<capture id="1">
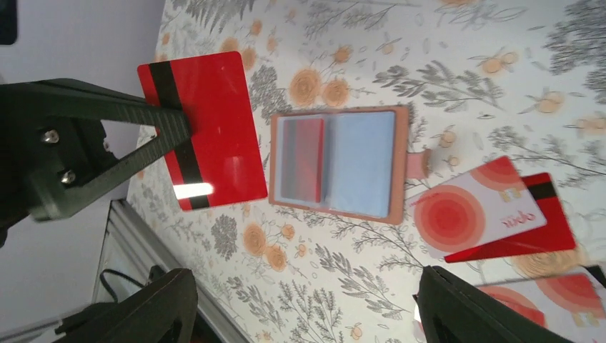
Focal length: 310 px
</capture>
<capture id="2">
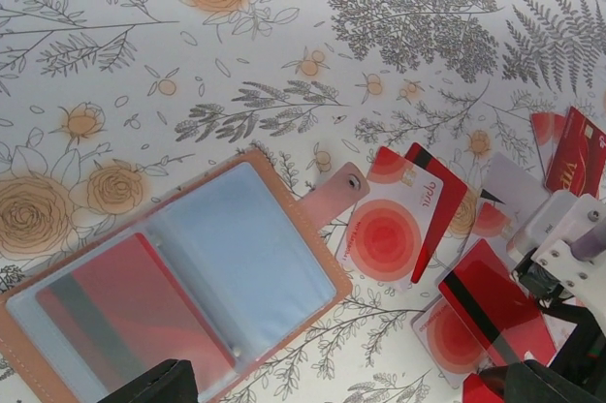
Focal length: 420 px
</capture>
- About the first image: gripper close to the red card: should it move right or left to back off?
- Right.
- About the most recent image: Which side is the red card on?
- Right.
